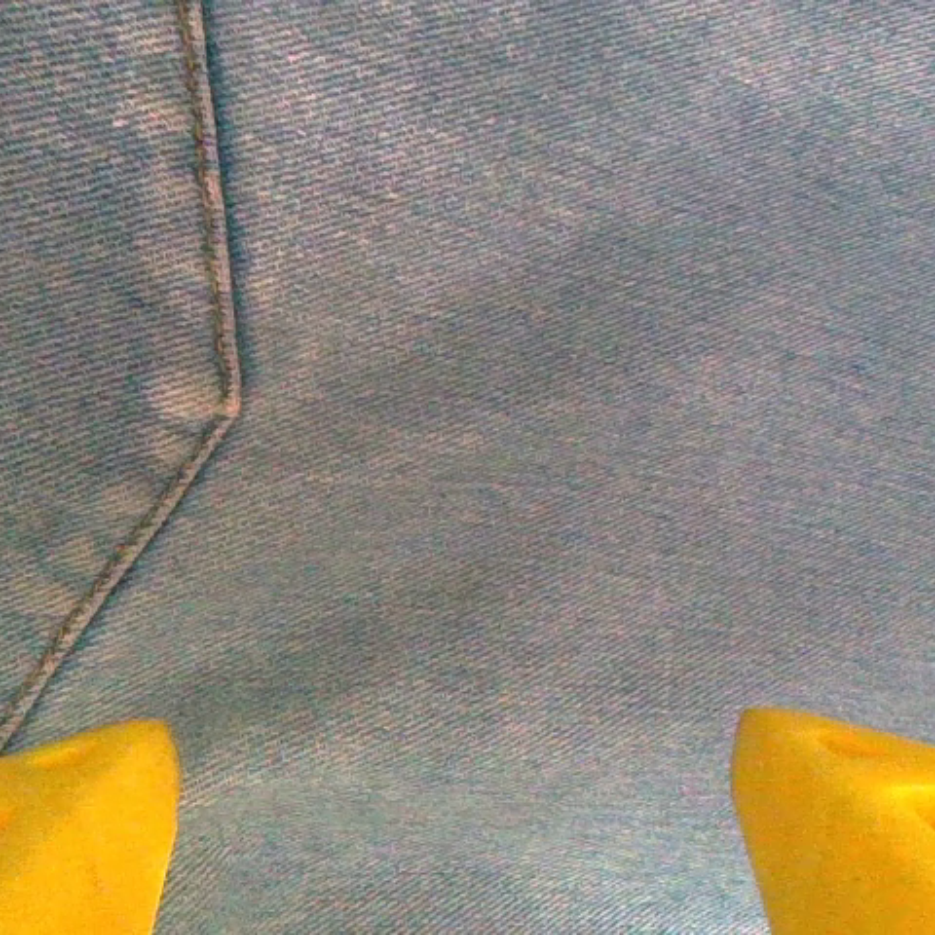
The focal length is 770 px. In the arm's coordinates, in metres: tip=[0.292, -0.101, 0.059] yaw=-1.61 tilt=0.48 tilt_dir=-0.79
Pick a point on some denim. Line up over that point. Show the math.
Denim: pixel (643, 339)
Where the gripper would land: (362, 642)
Gap right in the picture ≈ 0.055 m
Gap up in the picture ≈ 0.054 m
Picture right, in the arm's axes = (cos(yaw), sin(yaw)) = (cos(-1.61), sin(-1.61)) = (-0.039, -0.999)
Picture up, in the arm's axes = (-sin(yaw), cos(yaw)) = (0.999, -0.039)
Move = gap right · picture right + gap up · picture up = 0.055 · (-0.039, -0.999) + 0.054 · (0.999, -0.039) = (0.052, -0.057) m
Target = tip + move = (0.292, -0.101) + (0.052, -0.057) = (0.344, -0.158) m
Distance to move = √(0.052² + (-0.057)²) = 0.077 m
Already lined up (within 0.02 m)? 0.077 ≥ 0.02, so no
